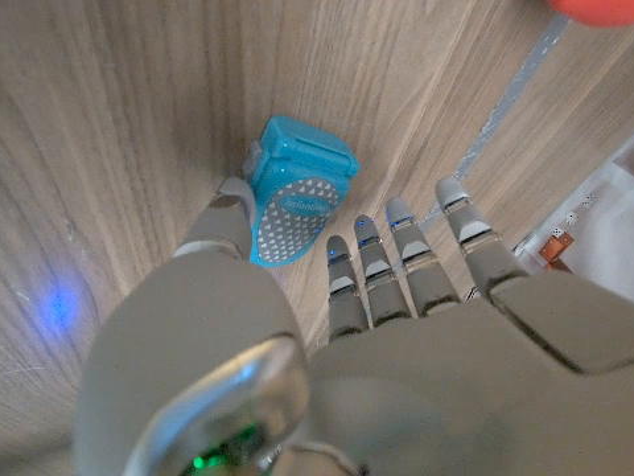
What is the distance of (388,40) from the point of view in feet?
0.461

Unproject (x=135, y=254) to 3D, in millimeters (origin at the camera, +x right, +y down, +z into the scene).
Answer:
(-103, 9, 175)

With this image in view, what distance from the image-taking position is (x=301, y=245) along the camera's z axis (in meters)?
0.175

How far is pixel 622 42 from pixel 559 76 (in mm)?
51

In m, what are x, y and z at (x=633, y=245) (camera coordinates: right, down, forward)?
(0.356, 0.008, 0.305)

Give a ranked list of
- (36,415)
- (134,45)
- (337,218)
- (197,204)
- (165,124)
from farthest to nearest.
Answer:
1. (36,415)
2. (337,218)
3. (197,204)
4. (165,124)
5. (134,45)

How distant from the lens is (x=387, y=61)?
147 millimetres

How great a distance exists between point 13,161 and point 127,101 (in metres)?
0.049

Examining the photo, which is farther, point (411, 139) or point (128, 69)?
point (411, 139)

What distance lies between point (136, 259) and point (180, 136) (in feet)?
0.263

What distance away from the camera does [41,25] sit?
100 millimetres

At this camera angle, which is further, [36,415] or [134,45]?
[36,415]

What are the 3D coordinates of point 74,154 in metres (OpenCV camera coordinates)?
(-0.098, -0.031, 0.128)

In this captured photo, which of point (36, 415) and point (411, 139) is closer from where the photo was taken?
point (411, 139)

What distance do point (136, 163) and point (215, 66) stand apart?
0.054 metres

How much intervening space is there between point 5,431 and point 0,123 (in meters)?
0.279

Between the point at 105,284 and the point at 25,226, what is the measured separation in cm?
5.1

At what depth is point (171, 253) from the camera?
0.603 ft

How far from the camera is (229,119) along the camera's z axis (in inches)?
5.51

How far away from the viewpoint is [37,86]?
109 millimetres

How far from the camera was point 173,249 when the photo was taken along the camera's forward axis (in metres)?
0.183

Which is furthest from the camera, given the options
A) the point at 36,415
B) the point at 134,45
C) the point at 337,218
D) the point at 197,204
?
the point at 36,415

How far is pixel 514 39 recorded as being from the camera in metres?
0.165
